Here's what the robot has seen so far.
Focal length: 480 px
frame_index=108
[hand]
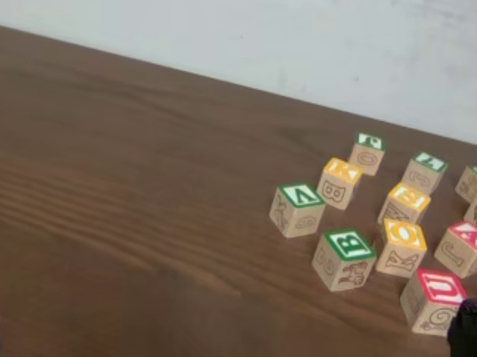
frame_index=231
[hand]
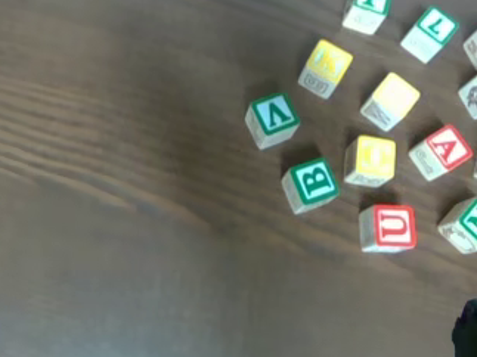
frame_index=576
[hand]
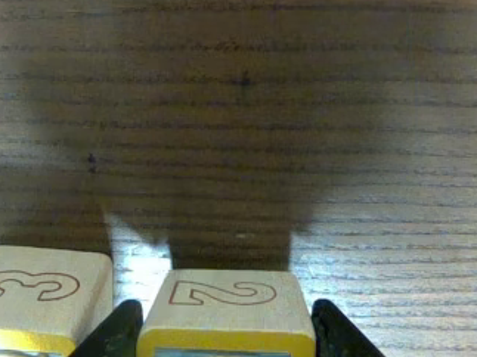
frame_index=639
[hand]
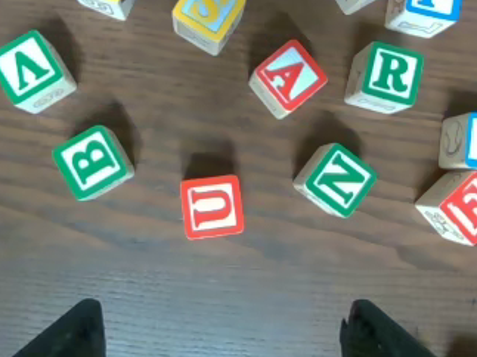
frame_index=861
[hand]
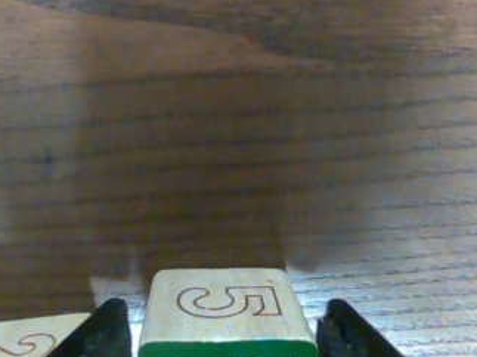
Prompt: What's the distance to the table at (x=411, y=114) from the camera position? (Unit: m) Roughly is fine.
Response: The estimated depth of the table at (x=411, y=114) from the camera is 0.10 meters.

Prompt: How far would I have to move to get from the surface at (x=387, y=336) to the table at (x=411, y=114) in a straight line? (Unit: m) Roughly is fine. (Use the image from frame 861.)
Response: The 3D distance between the surface at (x=387, y=336) and the table at (x=411, y=114) comes to 0.05 meters.

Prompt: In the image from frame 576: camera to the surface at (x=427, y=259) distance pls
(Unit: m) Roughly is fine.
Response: Relative to the camera, the surface at (x=427, y=259) sits at a depth of 0.12 meters.

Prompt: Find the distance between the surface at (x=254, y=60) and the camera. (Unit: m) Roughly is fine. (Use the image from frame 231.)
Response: The camera sees the surface at (x=254, y=60) at a depth of 0.41 meters.

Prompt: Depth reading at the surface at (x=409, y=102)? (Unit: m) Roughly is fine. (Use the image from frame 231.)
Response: By my estimate, the surface at (x=409, y=102) is 0.38 meters from the camera.

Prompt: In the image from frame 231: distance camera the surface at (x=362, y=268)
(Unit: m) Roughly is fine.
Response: The scene depth at the surface at (x=362, y=268) is 0.37 meters.

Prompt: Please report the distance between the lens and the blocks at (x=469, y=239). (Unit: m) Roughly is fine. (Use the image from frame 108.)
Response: The range from the camera to the blocks at (x=469, y=239) is 0.38 meters.

